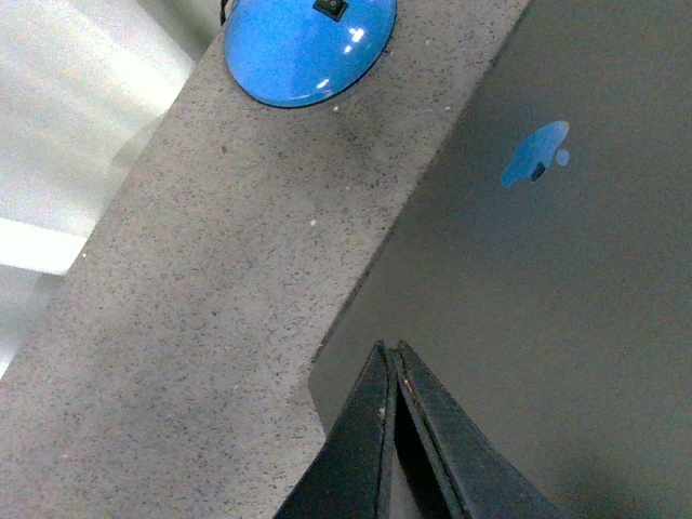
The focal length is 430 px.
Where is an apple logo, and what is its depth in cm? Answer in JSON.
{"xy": [535, 155], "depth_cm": 25.4}
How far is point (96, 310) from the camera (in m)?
0.345
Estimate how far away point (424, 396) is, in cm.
7.9
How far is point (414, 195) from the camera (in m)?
0.274
